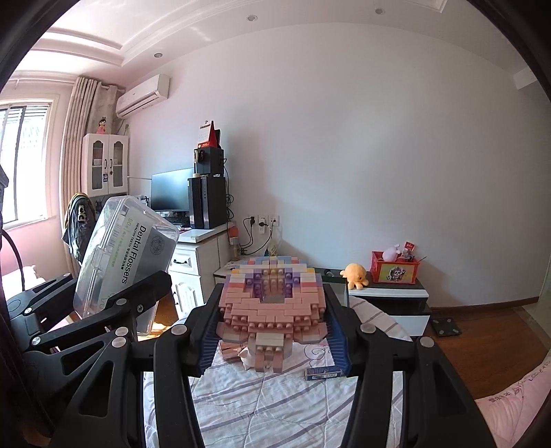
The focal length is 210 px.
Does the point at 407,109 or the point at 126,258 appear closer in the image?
the point at 126,258

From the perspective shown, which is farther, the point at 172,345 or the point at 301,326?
the point at 301,326

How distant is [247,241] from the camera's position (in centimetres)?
172.8

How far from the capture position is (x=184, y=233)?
1.359m

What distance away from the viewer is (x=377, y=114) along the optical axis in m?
1.251

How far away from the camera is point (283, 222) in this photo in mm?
1630

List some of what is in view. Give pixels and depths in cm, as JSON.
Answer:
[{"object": "red organizer", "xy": [395, 269], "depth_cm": 125.4}, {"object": "brick model", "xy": [273, 296], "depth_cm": 10.6}, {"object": "striped bedspread", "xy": [269, 406], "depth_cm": 25.2}, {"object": "yellow plush toy", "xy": [354, 273], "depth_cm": 126.4}, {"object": "small blue box", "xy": [323, 373], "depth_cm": 30.7}]

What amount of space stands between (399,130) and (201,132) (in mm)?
1501

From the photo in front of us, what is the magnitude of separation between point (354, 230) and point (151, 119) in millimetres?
2331

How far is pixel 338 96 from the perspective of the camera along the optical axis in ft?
4.283

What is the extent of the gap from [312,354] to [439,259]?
5.207ft

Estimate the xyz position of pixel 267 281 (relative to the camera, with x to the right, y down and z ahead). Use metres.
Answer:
(-0.002, 0.023, 0.107)

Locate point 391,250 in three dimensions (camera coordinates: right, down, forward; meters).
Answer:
(0.829, 0.098, 1.307)

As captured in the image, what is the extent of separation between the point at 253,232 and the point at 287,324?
5.336ft

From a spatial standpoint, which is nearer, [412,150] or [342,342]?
[342,342]

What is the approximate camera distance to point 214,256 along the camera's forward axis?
1.462 metres

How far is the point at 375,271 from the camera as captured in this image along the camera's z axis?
51.59 inches

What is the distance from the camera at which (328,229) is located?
5.062 ft
